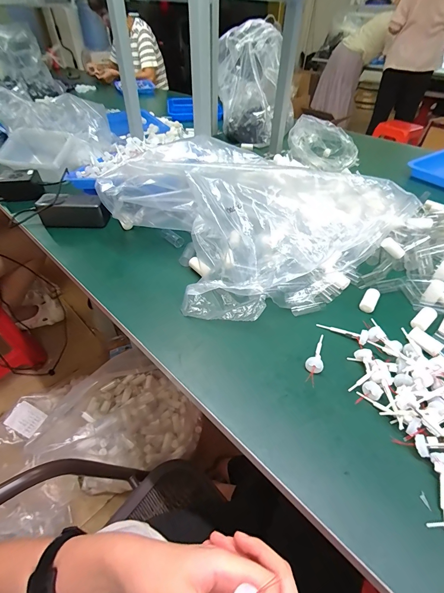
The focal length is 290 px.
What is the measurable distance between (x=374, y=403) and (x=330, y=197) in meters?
0.414

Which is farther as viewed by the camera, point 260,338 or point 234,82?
point 234,82

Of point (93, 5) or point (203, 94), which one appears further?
point (93, 5)

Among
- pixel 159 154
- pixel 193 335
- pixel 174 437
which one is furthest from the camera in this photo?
pixel 174 437

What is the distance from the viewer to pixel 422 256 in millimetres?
517

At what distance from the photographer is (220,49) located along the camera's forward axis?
0.985m

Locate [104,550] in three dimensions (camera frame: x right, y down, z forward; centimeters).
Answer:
(-10.1, 21.9, 25.0)

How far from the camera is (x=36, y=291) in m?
1.432

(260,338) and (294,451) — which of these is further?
(260,338)

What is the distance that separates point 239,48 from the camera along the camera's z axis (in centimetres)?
102.7

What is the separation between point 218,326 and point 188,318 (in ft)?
0.160

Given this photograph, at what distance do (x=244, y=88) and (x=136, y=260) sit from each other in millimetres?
962

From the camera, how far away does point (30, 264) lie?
97.1 cm

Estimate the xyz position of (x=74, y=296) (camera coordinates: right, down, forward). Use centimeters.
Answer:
(-77.6, 0.1, 152.4)

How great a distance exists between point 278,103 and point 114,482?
49.68 inches

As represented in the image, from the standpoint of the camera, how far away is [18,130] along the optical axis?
0.728 m

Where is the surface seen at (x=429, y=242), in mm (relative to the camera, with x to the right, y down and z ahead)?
(378, -97, 527)

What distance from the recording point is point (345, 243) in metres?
0.413

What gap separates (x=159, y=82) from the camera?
206.0cm

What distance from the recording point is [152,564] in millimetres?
224

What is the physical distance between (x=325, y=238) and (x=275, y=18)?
3.514ft

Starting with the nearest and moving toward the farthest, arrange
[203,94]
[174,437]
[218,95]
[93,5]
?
[203,94] < [174,437] < [218,95] < [93,5]

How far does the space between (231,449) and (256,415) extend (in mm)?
723
